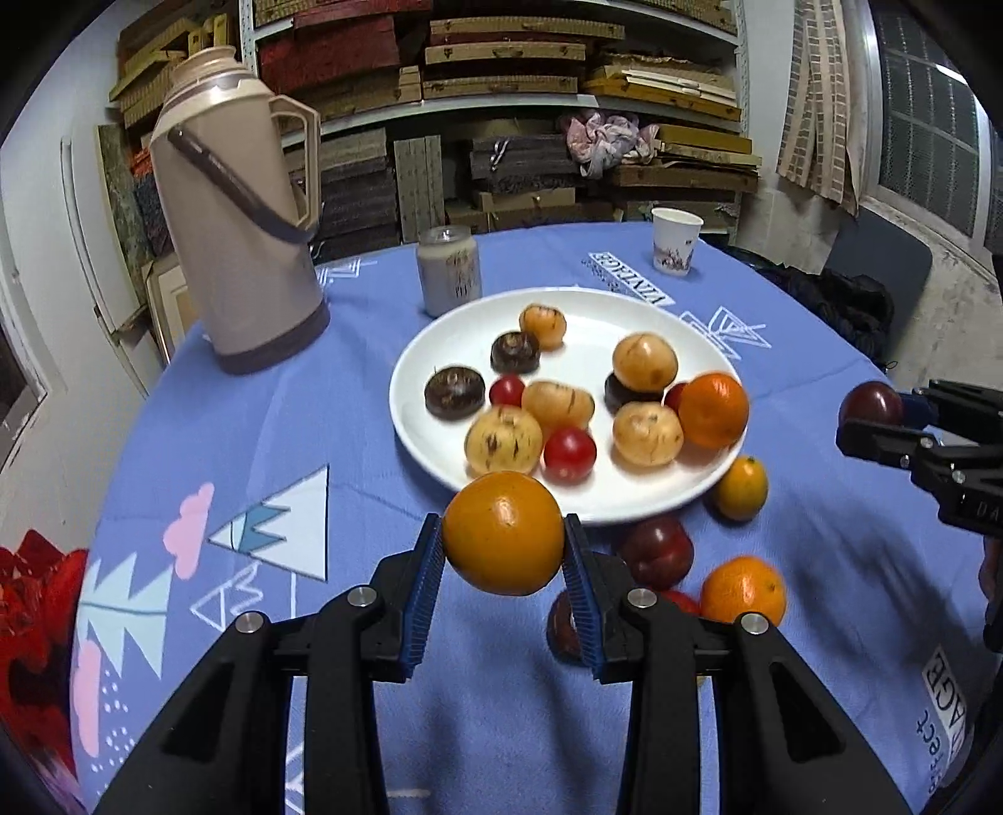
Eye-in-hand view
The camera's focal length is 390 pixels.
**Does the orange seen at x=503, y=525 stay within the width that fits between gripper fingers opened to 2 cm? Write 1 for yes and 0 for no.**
0

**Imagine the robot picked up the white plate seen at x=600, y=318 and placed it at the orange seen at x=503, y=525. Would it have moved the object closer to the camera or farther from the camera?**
closer

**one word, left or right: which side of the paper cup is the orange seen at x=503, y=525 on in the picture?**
left

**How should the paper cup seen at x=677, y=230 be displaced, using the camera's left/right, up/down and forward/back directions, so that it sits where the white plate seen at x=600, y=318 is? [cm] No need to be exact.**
13 cm left, 15 cm down, 7 cm back

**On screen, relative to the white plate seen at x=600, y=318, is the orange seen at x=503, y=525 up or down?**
down

